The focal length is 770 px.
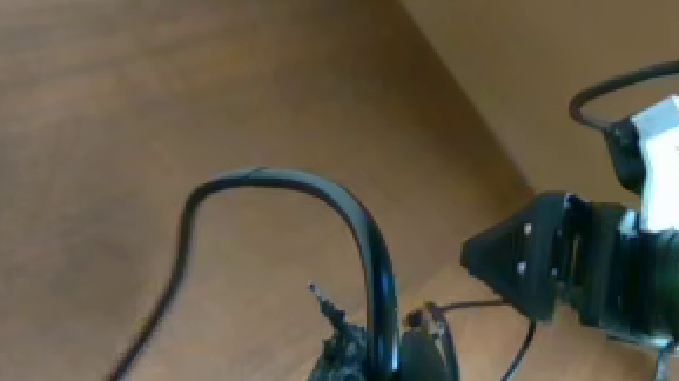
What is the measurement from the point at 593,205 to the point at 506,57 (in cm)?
59.7

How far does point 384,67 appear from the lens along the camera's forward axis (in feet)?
3.04

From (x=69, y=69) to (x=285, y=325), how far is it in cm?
27.7

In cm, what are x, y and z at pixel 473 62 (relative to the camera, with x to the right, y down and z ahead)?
(17.9, -17.1, 99.6)

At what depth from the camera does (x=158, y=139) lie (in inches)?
26.05

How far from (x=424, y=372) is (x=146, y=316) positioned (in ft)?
1.72

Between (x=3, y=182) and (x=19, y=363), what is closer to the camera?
(x=19, y=363)

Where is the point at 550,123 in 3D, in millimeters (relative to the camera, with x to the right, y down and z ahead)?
(271, -85, 955)

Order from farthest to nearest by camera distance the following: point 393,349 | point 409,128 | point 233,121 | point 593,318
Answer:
1. point 409,128
2. point 233,121
3. point 593,318
4. point 393,349

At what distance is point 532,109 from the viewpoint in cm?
96.6

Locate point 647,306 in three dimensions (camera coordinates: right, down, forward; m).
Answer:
(0.157, 0.059, 0.387)

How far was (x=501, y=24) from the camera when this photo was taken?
0.96 metres

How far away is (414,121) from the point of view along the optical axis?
0.91 metres

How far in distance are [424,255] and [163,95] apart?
30.9cm

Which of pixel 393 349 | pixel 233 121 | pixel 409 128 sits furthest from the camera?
pixel 409 128

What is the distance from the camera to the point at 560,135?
0.95 meters

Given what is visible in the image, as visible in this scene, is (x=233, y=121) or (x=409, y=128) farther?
(x=409, y=128)

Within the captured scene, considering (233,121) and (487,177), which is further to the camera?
(487,177)

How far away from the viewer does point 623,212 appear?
1.298 ft

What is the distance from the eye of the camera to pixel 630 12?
0.85 m

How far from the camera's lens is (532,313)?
1.304 ft

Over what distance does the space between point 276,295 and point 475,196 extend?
341 mm

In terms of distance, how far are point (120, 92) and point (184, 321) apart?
0.671 ft
